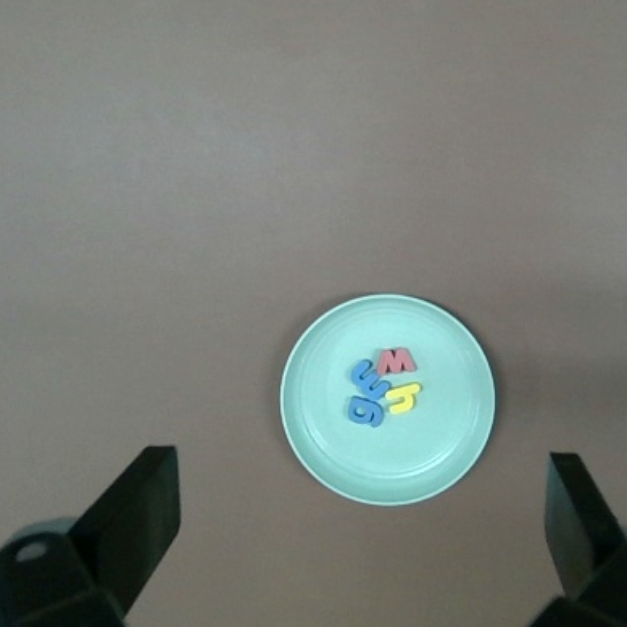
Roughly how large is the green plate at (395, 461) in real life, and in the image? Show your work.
Real size ≈ 19.9 cm
Edges: (281, 400), (494, 400)
Size in pixels = 494 − 281 = 213 px
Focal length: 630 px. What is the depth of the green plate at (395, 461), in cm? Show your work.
Distance from the camera = focal length × real size ÷ size in pixels = 630 × 19.9 ÷ 213 = 58.9 cm
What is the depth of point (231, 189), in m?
0.598
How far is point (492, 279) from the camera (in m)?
0.601
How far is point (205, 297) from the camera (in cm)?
60.2
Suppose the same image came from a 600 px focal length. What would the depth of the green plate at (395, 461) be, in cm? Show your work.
Distance from the camera = focal length × real size ÷ size in pixels = 600 × 19.9 ÷ 213 = 56.1 cm
